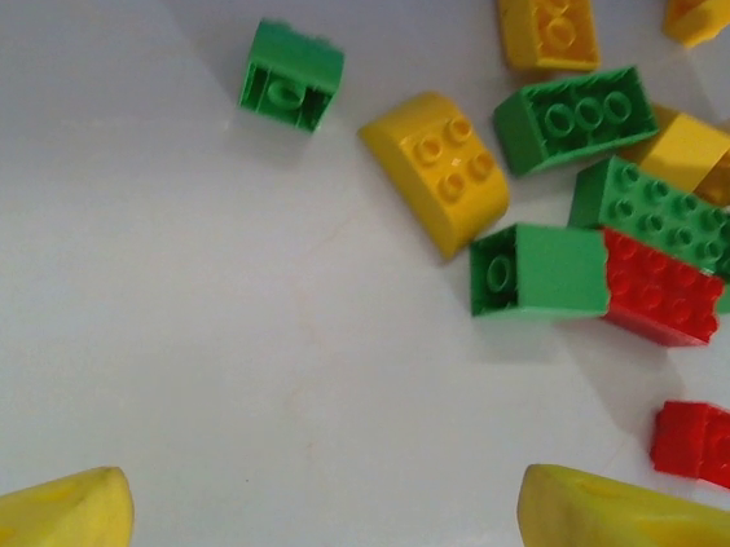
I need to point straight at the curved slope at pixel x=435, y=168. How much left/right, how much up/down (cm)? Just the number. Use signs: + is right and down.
[4.2, -3.5]
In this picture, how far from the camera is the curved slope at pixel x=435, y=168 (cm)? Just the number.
19.0
